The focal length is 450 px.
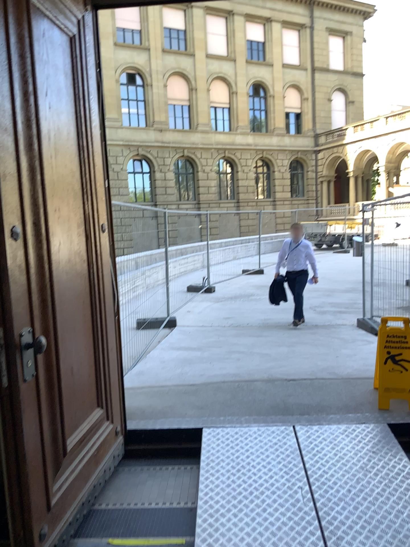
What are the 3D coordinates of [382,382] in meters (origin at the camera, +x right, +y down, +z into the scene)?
(1.22, 0.79, 3.11)

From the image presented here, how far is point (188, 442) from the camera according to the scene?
3051mm

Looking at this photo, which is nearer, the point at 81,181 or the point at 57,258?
the point at 57,258

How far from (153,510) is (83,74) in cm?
239

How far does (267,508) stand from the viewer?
2283 millimetres

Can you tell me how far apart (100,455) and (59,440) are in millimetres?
569

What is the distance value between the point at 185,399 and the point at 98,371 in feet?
3.61

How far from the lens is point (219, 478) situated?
2527mm

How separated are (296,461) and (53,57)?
2.51m

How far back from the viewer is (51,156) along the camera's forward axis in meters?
2.12

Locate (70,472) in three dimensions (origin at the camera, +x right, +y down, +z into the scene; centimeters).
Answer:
(-65, 99, 220)

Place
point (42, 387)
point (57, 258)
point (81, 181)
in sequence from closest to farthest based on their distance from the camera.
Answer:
point (42, 387) → point (57, 258) → point (81, 181)

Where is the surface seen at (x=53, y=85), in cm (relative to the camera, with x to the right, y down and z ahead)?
(-72, -87, 217)

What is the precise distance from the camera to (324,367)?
422 centimetres

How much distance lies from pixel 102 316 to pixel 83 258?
0.45 m

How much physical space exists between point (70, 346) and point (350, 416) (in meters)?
1.95

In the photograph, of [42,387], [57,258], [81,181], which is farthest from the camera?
[81,181]

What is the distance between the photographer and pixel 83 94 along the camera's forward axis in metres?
2.46

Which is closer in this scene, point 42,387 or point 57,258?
point 42,387

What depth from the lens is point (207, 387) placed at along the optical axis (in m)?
3.86

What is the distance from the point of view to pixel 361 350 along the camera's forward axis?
473cm

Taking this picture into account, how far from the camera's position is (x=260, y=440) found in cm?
287

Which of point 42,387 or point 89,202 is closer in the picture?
point 42,387
